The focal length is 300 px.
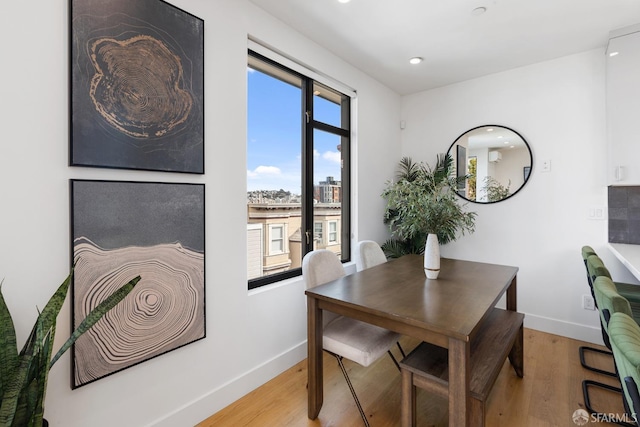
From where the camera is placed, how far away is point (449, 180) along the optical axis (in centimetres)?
345

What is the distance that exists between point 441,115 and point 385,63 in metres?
1.09

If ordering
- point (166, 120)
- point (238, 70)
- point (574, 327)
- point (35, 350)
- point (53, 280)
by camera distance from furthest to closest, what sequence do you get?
point (574, 327) > point (238, 70) > point (166, 120) > point (53, 280) > point (35, 350)

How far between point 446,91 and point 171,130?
329 cm

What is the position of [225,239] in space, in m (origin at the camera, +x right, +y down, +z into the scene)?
(-0.63, 0.17, 1.99)

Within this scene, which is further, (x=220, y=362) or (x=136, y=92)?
(x=220, y=362)

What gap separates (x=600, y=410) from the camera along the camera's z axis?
1906 mm

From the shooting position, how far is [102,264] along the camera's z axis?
144cm

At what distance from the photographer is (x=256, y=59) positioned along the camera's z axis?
2.30m

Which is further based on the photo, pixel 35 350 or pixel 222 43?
pixel 222 43

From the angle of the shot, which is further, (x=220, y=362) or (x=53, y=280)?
(x=220, y=362)

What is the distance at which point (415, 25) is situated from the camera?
2.43 metres

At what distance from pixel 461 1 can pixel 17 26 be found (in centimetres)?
254

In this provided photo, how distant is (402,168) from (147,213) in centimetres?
321

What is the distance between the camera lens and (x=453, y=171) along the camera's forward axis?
3566mm

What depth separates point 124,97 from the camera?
1505mm

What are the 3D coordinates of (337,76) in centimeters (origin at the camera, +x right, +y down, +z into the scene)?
(17, -136, 296)

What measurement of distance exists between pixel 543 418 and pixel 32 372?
263 cm

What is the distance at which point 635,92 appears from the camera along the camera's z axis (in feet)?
7.92

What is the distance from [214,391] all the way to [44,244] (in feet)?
4.17

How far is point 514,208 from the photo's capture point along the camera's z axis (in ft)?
10.7

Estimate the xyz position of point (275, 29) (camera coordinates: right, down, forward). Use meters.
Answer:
(-0.34, -1.43, 2.31)

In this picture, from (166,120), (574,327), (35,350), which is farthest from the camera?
(574,327)
